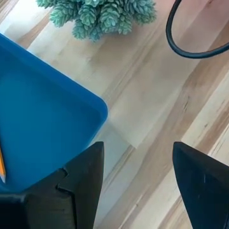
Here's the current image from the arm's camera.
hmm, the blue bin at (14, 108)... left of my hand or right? Going by the photo, left.
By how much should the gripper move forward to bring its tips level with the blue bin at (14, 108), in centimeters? That'd be 18.8 cm.
